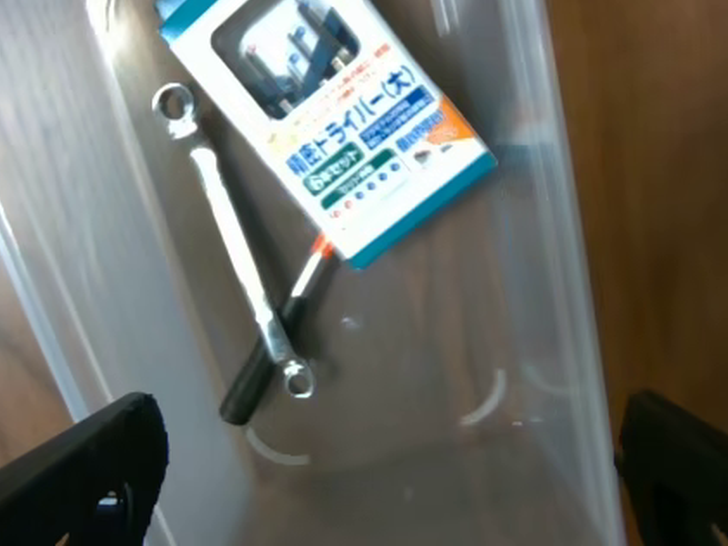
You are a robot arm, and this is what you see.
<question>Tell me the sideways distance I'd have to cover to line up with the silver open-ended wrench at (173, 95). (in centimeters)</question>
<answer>left by 10.0</answer>
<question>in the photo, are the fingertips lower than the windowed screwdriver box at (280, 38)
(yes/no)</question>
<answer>Yes.</answer>
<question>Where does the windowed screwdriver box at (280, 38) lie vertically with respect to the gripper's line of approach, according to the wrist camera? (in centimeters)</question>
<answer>up by 4.8</answer>
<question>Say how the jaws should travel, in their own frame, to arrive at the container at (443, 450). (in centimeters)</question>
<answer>right by 3.4, then down by 17.7, then forward by 17.0</answer>
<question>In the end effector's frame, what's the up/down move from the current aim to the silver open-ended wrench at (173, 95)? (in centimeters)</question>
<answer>up by 2.0</answer>
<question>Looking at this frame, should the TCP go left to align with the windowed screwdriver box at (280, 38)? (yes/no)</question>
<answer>Yes.</answer>
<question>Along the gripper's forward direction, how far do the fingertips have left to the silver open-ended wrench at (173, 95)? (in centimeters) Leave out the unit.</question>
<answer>19.6</answer>
